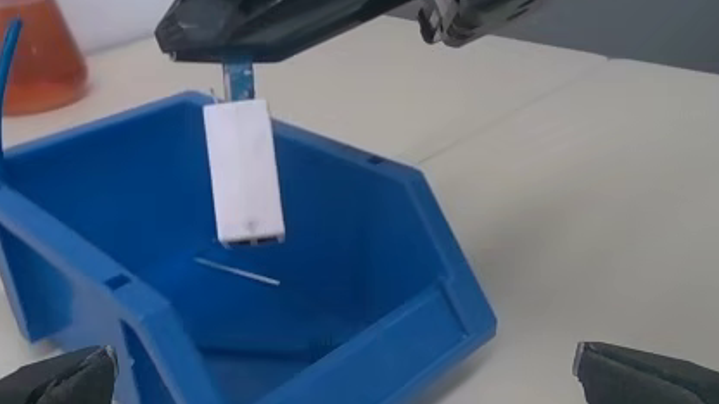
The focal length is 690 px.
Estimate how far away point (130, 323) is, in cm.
18.2
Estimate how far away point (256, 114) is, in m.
0.162
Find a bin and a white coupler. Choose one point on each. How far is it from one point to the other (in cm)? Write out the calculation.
Bin: pixel (346, 349), depth ≈ 21.1 cm
White coupler: pixel (241, 175), depth ≈ 17.4 cm
Offset in the image plane ≈ 5.5 cm
Depth offset = 21.1 - 17.4 = 3.7 cm
Straight-line distance = √(offset in the image plane² + depth offset²) = √(5.5² + 3.7²) = 6.6 cm
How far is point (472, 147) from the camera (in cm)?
44.4
